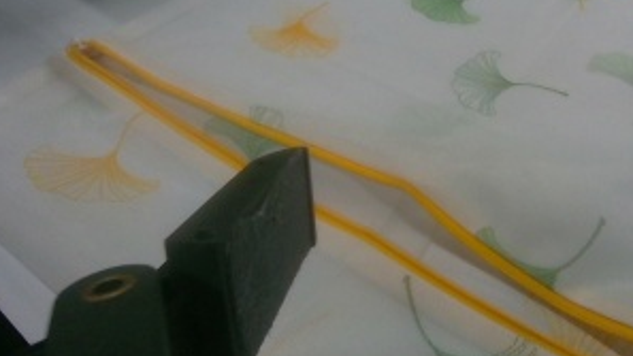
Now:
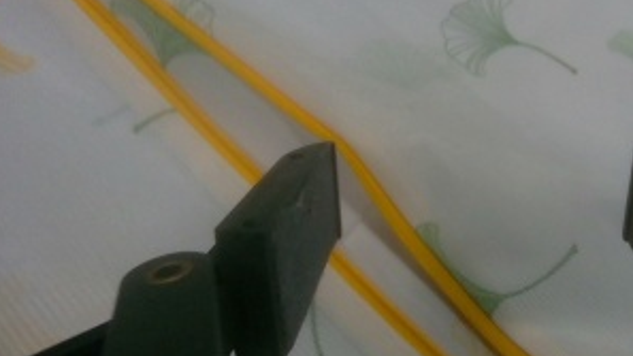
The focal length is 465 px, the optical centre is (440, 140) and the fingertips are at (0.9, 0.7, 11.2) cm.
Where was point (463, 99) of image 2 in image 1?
[484, 134]
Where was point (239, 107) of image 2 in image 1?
[319, 178]
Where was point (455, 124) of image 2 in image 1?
[483, 153]
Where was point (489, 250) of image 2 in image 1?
[536, 238]
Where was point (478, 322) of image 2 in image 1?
[543, 295]
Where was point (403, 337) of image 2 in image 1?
[489, 318]
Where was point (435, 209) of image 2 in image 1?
[487, 217]
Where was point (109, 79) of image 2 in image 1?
[218, 181]
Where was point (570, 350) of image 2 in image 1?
[624, 300]
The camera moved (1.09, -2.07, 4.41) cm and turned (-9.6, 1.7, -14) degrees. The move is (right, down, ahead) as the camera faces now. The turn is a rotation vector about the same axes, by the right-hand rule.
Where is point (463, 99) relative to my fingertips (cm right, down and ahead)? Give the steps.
Same point in image 1: (484, 134)
Lens distortion: small
With the camera's turn undone = (484, 134) rotated by (9.6, -1.7, 14) degrees = (480, 65)
Shift in y = 65 - 99 = -34 px
Pixels from centre = 65 - 140 = -75 px
Depth = (focal length · move down - pixels from centre · move ahead) / shift = (465 · (-2.07) - (-75) · 4.41) / (-34) = (-962.55 - (-330.75)) / (-34) = -631.8 / (-34) = 18.6 cm
Right of the camera = (x - centre x) · depth / focal length = (463 - 440) · 18.6 / 465 = 0.9 cm
Down from the camera = (y - centre y) · depth / focal length = (99 - 140) · 18.6 / 465 = -1.6 cm
From the fingertips = (right, down, depth) - fingertips = (0.9, -1.6, 18.6) - (0.9, 0.7, 11.2) = (0.0, -2.3, 7.4) cm
Would the fingertips close on that exact spot? no
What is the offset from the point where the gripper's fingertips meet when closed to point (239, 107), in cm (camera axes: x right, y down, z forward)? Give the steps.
Same point in image 1: (319, 178)
Lens distortion: small
With the camera's turn undone = (319, 178) rotated by (9.6, -1.7, 14) degrees = (307, 68)
Shift in x = 307 - 239 = 68 px
Pixels from centre = 307 - 440 = -133 px
Depth = (focal length · move right - pixels from centre · move ahead) / shift = (465 · 1.09 - (-133) · 4.41) / 68 = (506.85 - (-586.53)) / 68 = 1093.38 / 68 = 16.1 cm
Right of the camera = (x - centre x) · depth / focal length = (239 - 440) · 16.1 / 465 = -7.0 cm
Down from the camera = (y - centre y) · depth / focal length = (107 - 140) · 16.1 / 465 = -1.1 cm
From the fingertips = (right, down, depth) - fingertips = (-7.0, -1.1, 16.1) - (0.9, 0.7, 11.2) = (-7.9, -1.8, 4.9) cm
Would the fingertips close on that exact spot? no
